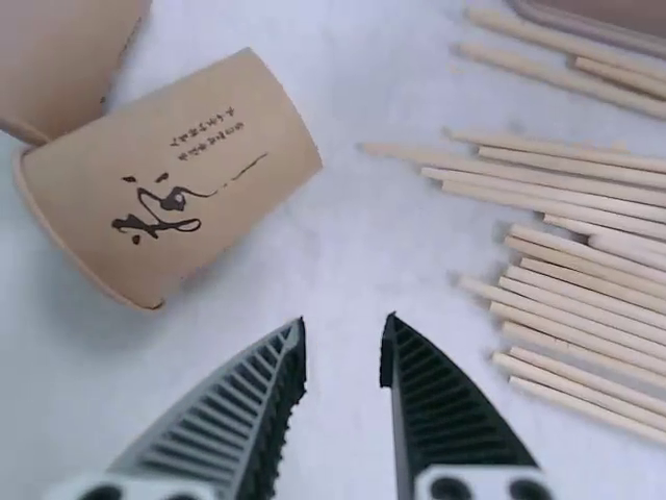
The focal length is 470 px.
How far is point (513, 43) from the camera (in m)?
0.20
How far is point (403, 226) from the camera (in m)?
0.20
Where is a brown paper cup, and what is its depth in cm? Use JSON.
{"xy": [144, 193], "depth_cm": 14.6}
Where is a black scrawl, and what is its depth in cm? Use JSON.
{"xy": [174, 202], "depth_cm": 15.0}
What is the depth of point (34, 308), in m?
0.22
